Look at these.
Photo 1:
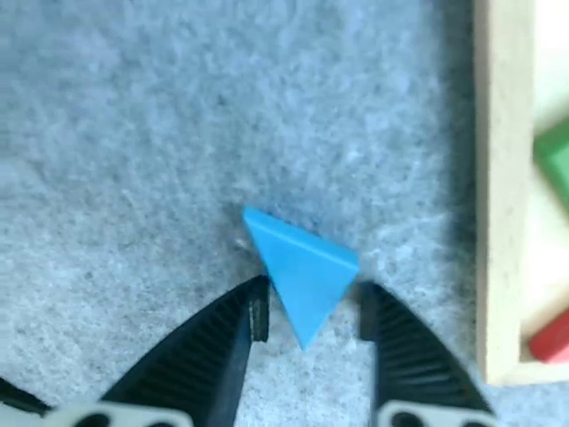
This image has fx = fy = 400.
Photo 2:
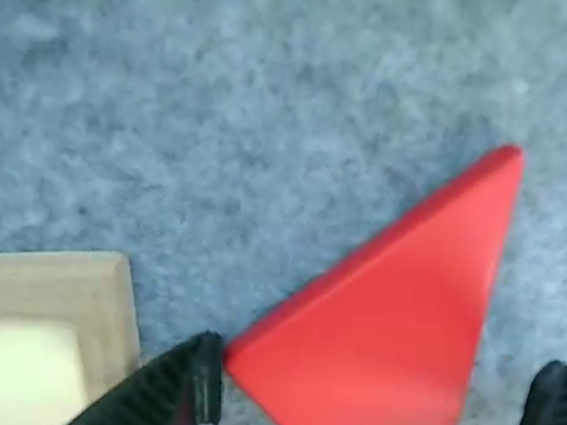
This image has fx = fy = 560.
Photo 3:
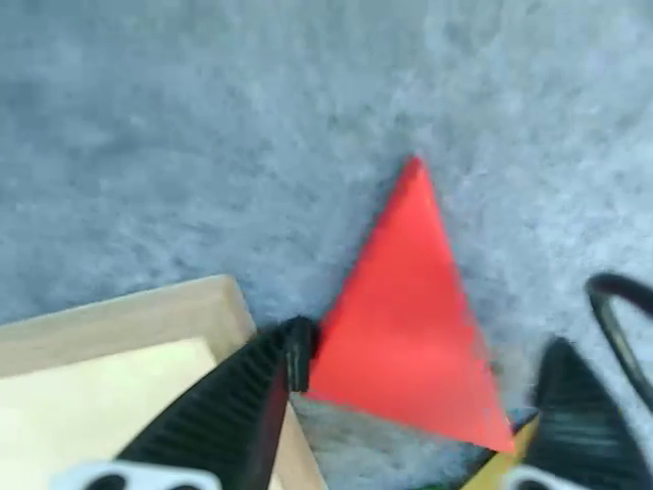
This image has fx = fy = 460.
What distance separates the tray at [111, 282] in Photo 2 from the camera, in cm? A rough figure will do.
11 cm
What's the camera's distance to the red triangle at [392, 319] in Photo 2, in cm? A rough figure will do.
11 cm
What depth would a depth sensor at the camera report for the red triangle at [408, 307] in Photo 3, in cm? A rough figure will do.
11 cm
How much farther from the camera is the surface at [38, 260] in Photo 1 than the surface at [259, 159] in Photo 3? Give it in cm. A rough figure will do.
2 cm
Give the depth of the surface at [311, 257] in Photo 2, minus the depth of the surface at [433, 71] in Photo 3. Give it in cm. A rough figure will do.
2 cm
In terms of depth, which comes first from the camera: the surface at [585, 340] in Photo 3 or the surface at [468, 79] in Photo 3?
The surface at [468, 79] in Photo 3
